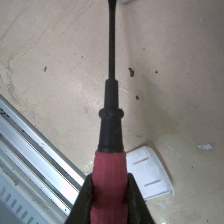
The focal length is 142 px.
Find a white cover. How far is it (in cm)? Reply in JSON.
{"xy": [149, 173], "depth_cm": 13.9}
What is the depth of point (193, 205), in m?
0.136
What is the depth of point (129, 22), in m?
0.122
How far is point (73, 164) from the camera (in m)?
0.168
